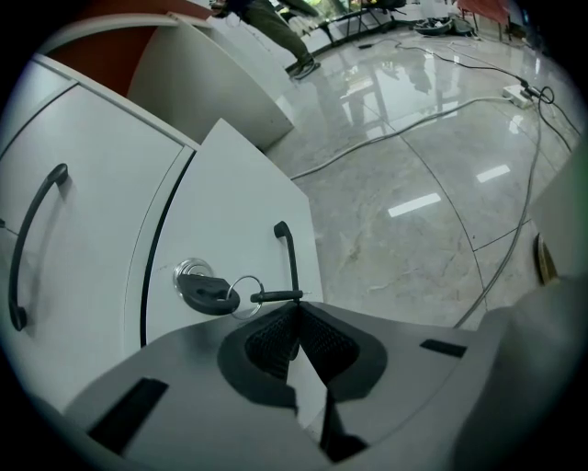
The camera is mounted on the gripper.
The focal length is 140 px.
The camera sees the surface at column 357, row 246 at a depth of 25.3 centimeters.
The direct distance between the surface at column 246, row 108 and the surface at column 359, row 173 works out to 53.4 centimeters.
The distance between the camera and the surface at column 371, row 247 comes out to 23.9 centimeters.
The estimated depth of the surface at column 286, row 122 from the camera is 52.1 centimeters.
The z-distance from the camera to the surface at column 351, row 201 is 28.9 centimeters.
The surface at column 359, row 173 has a depth from the camera of 29.6 centimeters.
